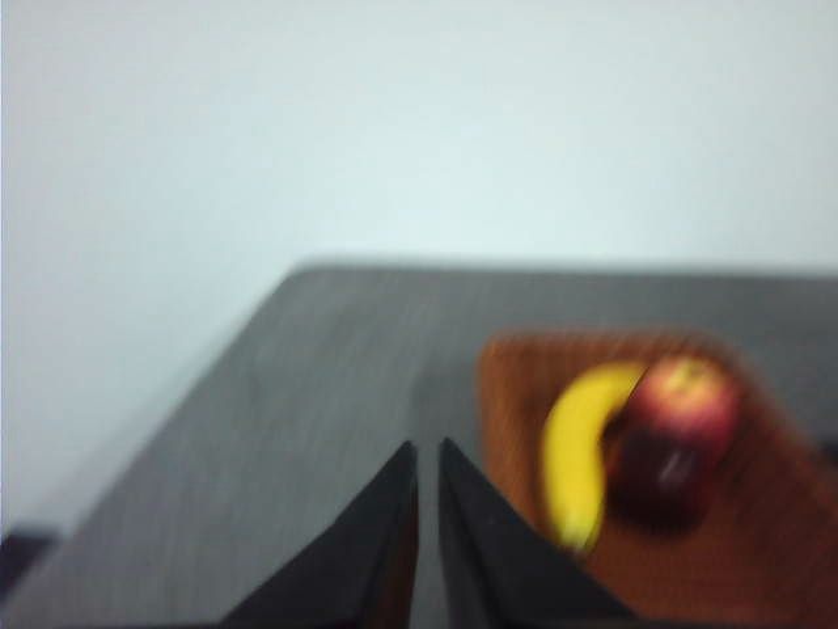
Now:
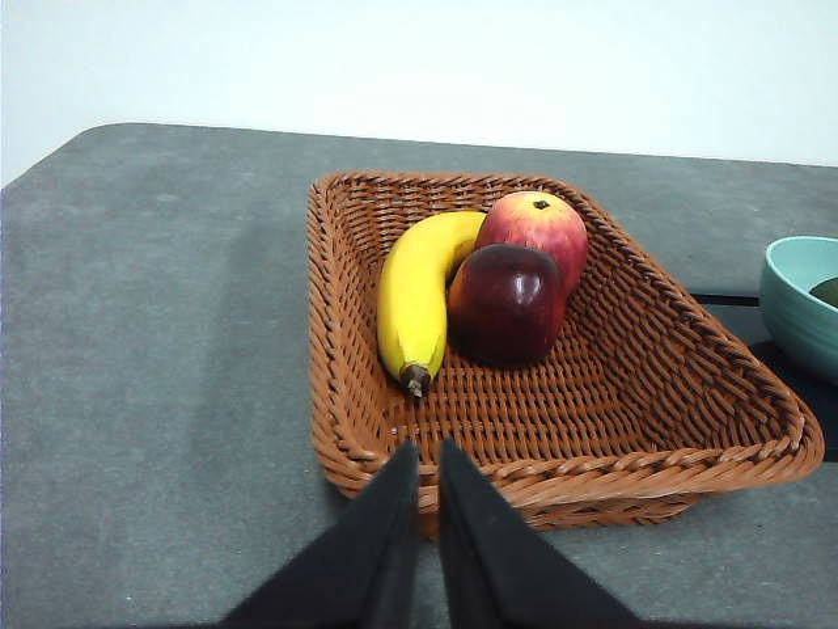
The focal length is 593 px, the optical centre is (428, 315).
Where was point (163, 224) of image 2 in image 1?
[358, 368]
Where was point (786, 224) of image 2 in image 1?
out of view
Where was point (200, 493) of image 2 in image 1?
out of view
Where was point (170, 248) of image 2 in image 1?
[366, 393]
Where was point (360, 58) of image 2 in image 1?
[515, 199]
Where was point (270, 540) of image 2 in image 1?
out of view
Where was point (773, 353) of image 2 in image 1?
out of view
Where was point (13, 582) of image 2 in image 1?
out of view
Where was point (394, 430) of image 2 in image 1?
hidden
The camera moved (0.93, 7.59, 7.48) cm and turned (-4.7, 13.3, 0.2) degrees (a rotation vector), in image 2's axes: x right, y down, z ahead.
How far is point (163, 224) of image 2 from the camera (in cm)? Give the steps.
Match in image 1: (358, 368)
Lens distortion: small
With the camera's turn undone = (358, 368) rotated by (4.7, -13.3, -0.2) degrees = (212, 321)
Parallax in y = 321 - 224 = 97 px
Pixels from centre = 321 - 315 = 6 px
Depth = (focal length × move down - pixels from centre × move ahead) / parallax = (593 × 7.59 - 6 × 7.48) / 97 = (4500.87 - 44.88) / 97 = 4455.99 / 97 = 45.9 cm
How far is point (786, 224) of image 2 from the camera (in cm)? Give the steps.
Match in image 1: out of view, so can't triangulate
Estimated depth ≈ 58.5 cm
